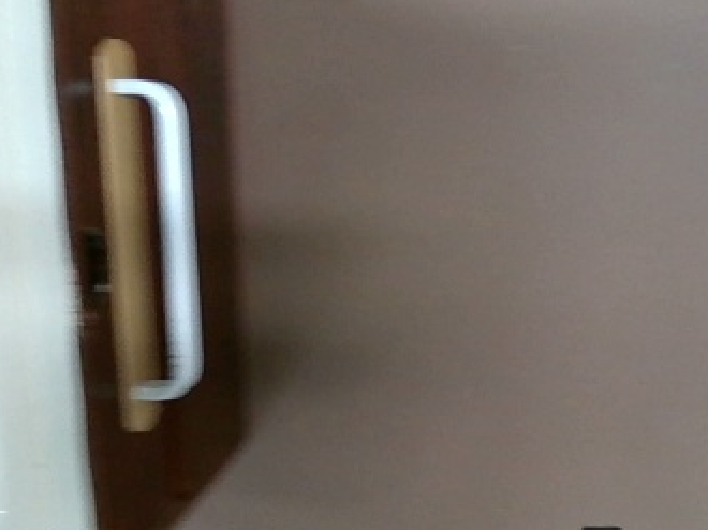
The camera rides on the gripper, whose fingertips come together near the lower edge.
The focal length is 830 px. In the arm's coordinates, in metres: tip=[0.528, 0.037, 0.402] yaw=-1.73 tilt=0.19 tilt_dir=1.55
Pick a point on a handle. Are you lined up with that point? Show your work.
Handle: at (181, 239)
Spot straight below the gripper: (486, 205)
Error right in the image ≈ -0.151 m
Error up in the image ≈ -0.001 m
Image right, in the arm's axes = (cos(yaw), sin(yaw)) = (cos(-1.73), sin(-1.73)) = (-0.159, -0.987)
Image up, in the arm's axes = (-sin(yaw), cos(yaw)) = (0.987, -0.159)
Move = error right × image right + error up × image up = -0.151 × (-0.159, -0.987) + (-0.001) × (0.987, -0.159) = (0.023, 0.149) m
Target = tip + move = (0.528, 0.037) + (0.023, 0.149) = (0.551, 0.186) m
Length of the move = √(0.023² + 0.149²) = 0.151 m
Lined up (within 0.02 m)? 0.151 ≥ 0.02, so no
